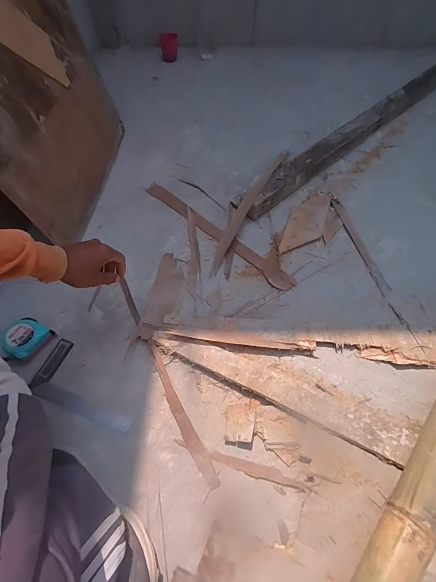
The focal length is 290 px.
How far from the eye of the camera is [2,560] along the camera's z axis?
204 millimetres

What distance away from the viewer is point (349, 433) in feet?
1.670

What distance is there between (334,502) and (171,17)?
1.934 m

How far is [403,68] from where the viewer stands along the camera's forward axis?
1403 millimetres

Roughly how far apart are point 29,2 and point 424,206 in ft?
3.607

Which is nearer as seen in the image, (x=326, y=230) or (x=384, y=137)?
(x=326, y=230)

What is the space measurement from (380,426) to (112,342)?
543 mm

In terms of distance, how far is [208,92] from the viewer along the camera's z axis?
3.938ft

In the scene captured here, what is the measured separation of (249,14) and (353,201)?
1143 mm

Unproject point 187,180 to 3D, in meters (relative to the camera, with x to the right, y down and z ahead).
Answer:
(-0.096, -0.343, 0.906)

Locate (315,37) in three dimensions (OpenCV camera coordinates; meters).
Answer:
(0.456, -1.187, 1.366)

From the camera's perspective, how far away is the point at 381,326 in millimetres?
628

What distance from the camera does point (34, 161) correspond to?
0.635 meters

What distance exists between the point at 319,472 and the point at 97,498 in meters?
0.351

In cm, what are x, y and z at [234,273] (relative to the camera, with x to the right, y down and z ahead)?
(4.1, -4.5, 72.4)

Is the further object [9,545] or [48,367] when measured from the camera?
[48,367]

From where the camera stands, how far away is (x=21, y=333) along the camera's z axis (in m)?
0.592

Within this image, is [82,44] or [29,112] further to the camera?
[82,44]

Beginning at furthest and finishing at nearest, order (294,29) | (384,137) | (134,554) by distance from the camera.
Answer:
(294,29), (384,137), (134,554)

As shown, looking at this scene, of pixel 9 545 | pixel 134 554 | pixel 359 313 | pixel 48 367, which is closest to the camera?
pixel 9 545

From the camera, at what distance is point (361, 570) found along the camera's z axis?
0.370 m

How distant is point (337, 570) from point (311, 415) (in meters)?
0.209

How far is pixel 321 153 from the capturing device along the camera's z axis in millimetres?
888
